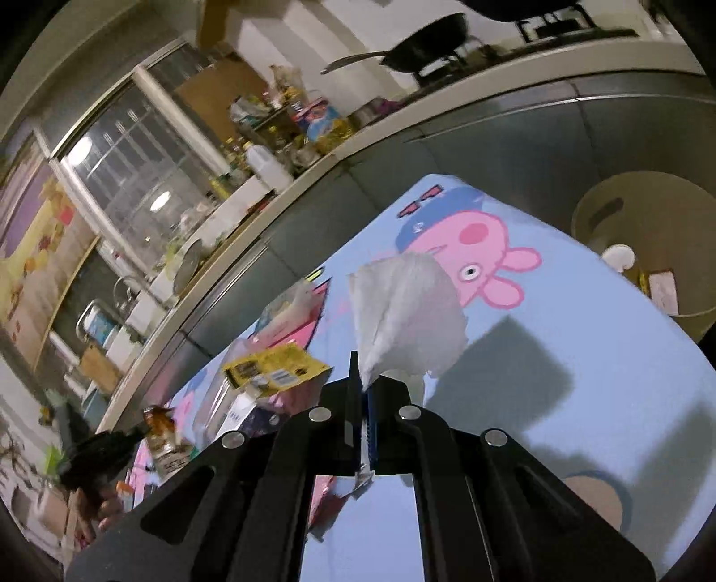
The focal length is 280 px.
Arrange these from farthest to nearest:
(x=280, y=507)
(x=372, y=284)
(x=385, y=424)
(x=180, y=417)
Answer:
(x=180, y=417) → (x=372, y=284) → (x=385, y=424) → (x=280, y=507)

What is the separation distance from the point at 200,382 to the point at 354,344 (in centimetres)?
44.1

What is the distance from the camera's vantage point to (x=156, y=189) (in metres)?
1.147

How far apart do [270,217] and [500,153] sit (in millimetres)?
647

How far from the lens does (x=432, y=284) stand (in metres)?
0.124

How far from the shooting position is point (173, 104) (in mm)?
952

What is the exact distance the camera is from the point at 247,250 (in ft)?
2.525

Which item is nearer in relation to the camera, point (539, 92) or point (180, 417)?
point (539, 92)

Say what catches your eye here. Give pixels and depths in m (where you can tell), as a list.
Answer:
- pale wrapper [291,304]: 0.352 m
- white crumpled tissue [405,313]: 0.118 m
- yellow packet [273,372]: 0.252 m
- beige trash bin [645,241]
- mat [559,358]: 0.132 m

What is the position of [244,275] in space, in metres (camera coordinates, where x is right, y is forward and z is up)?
(-0.352, 0.777, 0.055)

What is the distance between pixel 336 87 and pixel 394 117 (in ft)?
2.435

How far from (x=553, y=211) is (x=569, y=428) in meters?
0.473

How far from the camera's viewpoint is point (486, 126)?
39.5 centimetres

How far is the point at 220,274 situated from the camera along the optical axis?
74.1 centimetres

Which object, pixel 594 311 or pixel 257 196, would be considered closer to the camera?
pixel 594 311

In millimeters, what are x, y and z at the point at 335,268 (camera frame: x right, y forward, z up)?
(-39, 416, 37)

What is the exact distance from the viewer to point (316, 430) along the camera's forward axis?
0.073 metres

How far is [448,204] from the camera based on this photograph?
320mm
